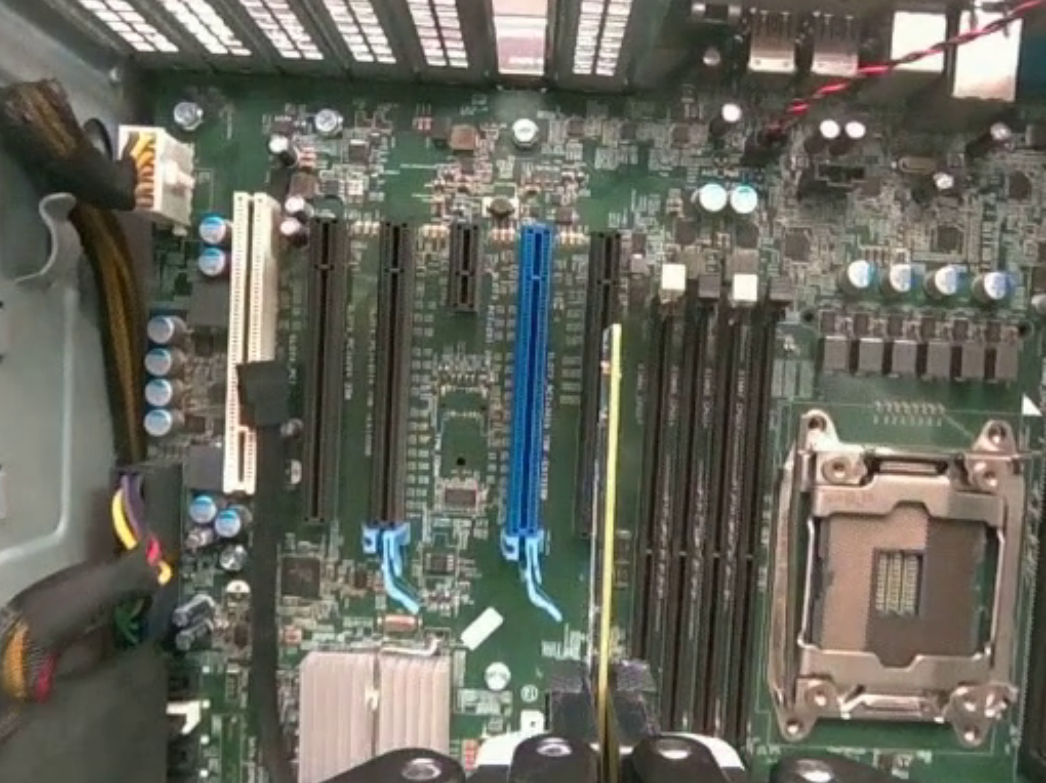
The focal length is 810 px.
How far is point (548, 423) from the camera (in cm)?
24.6
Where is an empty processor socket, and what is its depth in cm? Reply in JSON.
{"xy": [897, 587], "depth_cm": 24.8}
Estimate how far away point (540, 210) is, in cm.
24.3
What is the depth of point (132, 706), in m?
0.206
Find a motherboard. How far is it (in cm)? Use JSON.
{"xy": [448, 433], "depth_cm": 24.6}
